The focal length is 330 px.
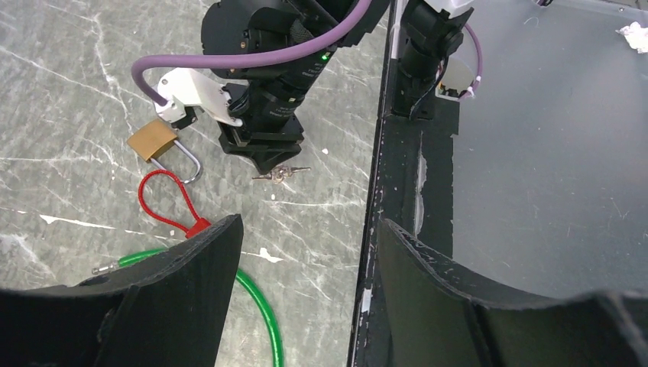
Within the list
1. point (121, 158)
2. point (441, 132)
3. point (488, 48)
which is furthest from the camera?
point (488, 48)

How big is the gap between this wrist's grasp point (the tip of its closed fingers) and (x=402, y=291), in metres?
0.057

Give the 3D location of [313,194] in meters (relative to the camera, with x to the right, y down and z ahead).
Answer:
(-0.014, 0.013, 0.479)

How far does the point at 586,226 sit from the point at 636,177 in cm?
14.2

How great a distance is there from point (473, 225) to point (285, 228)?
270 mm

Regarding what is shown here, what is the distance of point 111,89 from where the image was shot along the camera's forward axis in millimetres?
518

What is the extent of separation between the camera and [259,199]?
46.9 cm

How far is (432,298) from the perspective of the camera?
0.250ft

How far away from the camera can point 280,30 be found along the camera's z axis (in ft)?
0.841

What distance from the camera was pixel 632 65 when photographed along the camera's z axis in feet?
2.062

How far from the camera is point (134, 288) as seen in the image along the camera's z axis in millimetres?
68

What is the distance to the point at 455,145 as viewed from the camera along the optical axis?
20.65 inches

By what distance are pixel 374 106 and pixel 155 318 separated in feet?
1.682

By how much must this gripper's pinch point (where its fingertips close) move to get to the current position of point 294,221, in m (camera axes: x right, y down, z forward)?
(-0.034, 0.032, 0.312)

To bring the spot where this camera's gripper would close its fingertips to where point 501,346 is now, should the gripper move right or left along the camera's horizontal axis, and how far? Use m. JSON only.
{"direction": "right", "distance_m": 0.035}

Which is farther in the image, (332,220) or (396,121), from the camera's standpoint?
(396,121)

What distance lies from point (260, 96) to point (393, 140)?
0.262m

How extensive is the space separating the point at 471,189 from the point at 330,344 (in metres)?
0.302

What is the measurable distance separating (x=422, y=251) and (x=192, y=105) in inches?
10.57

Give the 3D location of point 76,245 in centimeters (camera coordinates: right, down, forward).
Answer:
(-32.2, 7.8, 42.5)

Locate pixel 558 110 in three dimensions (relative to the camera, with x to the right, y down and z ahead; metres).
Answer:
(0.410, -0.131, 0.570)

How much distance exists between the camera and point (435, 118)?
54.1 centimetres

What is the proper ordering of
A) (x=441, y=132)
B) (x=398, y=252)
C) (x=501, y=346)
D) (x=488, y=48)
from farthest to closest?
(x=488, y=48) > (x=441, y=132) > (x=398, y=252) > (x=501, y=346)

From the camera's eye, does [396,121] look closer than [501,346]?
No

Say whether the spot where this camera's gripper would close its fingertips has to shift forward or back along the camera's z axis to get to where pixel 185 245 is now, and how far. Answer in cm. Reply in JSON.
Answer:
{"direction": "back", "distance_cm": 4.3}

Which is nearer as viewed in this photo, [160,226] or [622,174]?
[160,226]

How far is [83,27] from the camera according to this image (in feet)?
1.835
